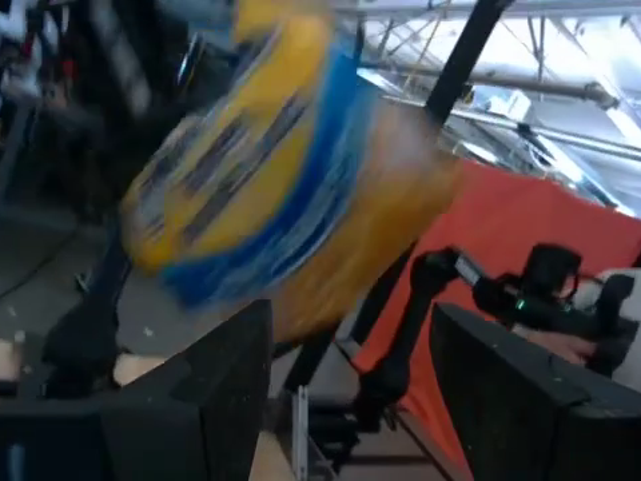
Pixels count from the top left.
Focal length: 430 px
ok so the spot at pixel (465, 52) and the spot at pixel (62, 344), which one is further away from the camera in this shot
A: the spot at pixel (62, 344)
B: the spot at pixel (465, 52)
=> B
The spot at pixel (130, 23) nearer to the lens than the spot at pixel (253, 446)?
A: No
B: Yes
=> A
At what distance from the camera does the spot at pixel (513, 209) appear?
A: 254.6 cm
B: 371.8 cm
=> A
